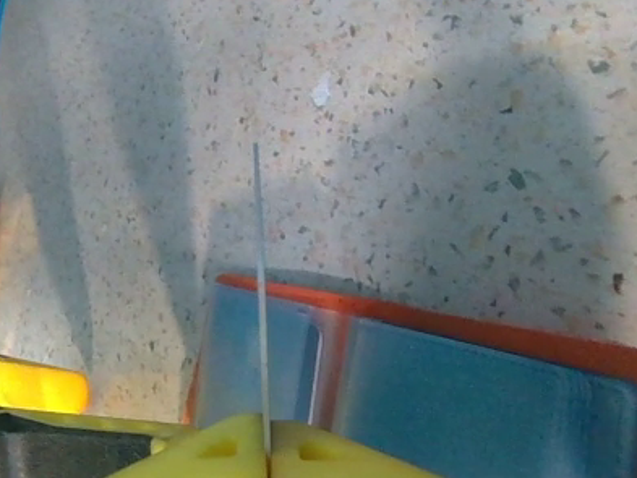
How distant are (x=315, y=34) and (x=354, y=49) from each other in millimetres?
20

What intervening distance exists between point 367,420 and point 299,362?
0.93 inches

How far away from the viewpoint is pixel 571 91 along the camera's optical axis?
0.427ft

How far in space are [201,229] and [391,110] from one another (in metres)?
0.09

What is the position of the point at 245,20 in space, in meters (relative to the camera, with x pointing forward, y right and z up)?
(0.226, -0.027, 0.079)

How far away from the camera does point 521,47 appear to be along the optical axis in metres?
0.14

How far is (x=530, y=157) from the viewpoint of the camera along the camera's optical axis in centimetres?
13.5

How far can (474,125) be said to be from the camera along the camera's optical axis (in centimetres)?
14.6

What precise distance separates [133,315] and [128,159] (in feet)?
0.24

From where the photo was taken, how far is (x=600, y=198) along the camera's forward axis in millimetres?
123

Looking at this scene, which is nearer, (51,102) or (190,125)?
(190,125)

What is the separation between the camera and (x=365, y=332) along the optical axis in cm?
14.2

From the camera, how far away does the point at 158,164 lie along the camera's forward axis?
0.847ft

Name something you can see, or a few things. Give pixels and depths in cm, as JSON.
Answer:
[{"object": "holder", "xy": [472, 391], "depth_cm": 12.2}]

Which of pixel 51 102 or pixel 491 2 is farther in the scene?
pixel 51 102

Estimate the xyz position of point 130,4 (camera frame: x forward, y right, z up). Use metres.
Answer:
(0.310, -0.095, 0.119)

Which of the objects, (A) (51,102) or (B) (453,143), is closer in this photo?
(B) (453,143)

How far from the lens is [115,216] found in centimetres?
28.2
